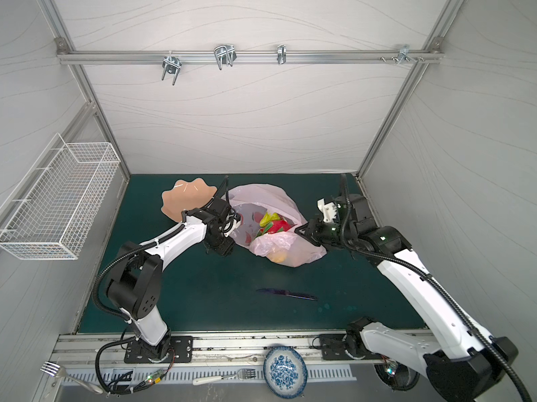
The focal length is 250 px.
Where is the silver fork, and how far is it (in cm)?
(51, 368), 70.4 cm
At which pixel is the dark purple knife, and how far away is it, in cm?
(294, 294), 87.2 cm
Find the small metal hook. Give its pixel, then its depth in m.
(281, 56), 0.809 m
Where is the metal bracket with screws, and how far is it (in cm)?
(404, 54), 78.5 cm
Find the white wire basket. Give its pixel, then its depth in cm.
(48, 214), 69.3 cm
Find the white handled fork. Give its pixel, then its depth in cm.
(242, 374), 71.4 cm
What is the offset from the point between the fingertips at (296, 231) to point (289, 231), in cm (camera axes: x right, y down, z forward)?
-1.9, 0.2, 1.0
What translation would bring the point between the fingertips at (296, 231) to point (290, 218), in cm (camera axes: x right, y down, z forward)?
-1.4, -3.8, 2.0
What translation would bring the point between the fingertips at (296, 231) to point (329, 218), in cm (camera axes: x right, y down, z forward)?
7.7, -4.4, -6.5
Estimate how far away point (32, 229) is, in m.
0.65
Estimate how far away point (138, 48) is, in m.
0.83
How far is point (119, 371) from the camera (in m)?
0.74
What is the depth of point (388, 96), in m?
0.96
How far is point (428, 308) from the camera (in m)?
0.44
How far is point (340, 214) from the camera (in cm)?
58.2
